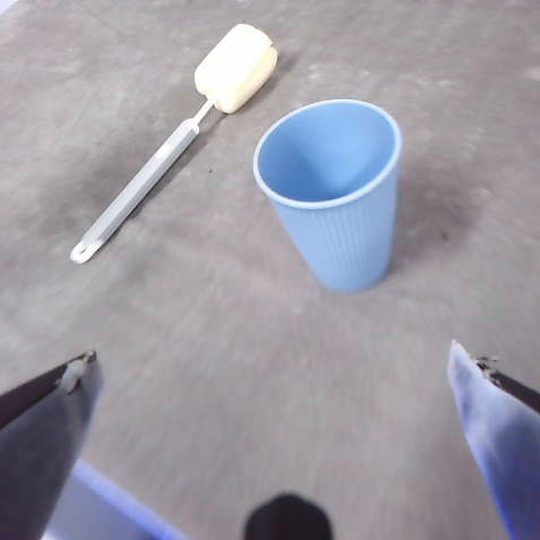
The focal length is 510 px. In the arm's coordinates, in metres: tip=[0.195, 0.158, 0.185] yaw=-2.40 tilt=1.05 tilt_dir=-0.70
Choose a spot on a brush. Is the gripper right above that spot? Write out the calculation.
Brush: pixel (174, 135)
Spot straight below the gripper: (348, 519)
Gap right in the image ≈ -0.132 m
Gap up in the image ≈ 0.322 m
Image right, in the arm's axes = (cos(yaw), sin(yaw)) = (cos(-2.40), sin(-2.40)) = (-0.737, -0.675)
Image up, in the arm's axes = (-sin(yaw), cos(yaw)) = (0.675, -0.737)
Move = gap right × image right + gap up × image up = -0.132 × (-0.737, -0.675) + 0.322 × (0.675, -0.737) = (0.315, -0.148) m
Target = tip + move = (0.195, 0.158) + (0.315, -0.148) = (0.510, 0.010) m
Distance to move = √(0.315² + (-0.148)²) = 0.348 m
Lined up (within 0.02 m)? 0.348 ≥ 0.02, so no
